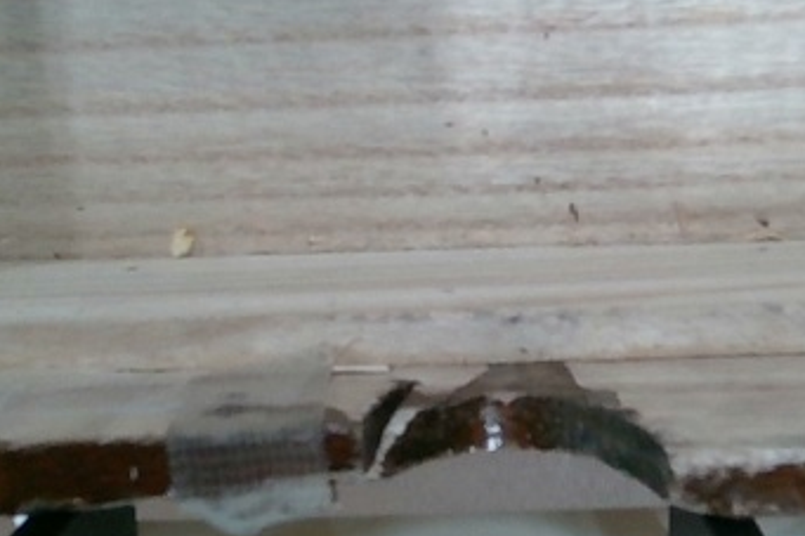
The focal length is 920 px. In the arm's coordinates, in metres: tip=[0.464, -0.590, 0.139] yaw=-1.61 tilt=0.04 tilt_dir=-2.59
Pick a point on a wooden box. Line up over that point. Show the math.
Wooden box: at (305, 34)
Where the gripper would land: (410, 393)
Error right in the image ≈ -0.020 m
Error up in the image ≈ 0.084 m
Image right, in the arm's axes = (cos(yaw), sin(yaw)) = (cos(-1.61), sin(-1.61)) = (-0.039, -0.999)
Image up, in the arm's axes = (-sin(yaw), cos(yaw)) = (0.999, -0.039)
Move = error right × image right + error up × image up = -0.020 × (-0.039, -0.999) + 0.084 × (0.999, -0.039) = (0.085, 0.017) m
Goal = tip + move = (0.464, -0.590) + (0.085, 0.017) = (0.549, -0.573) m
Distance to move = √(0.085² + 0.017²) = 0.087 m
Already lined up (within 0.02 m)? 0.087 ≥ 0.02, so no
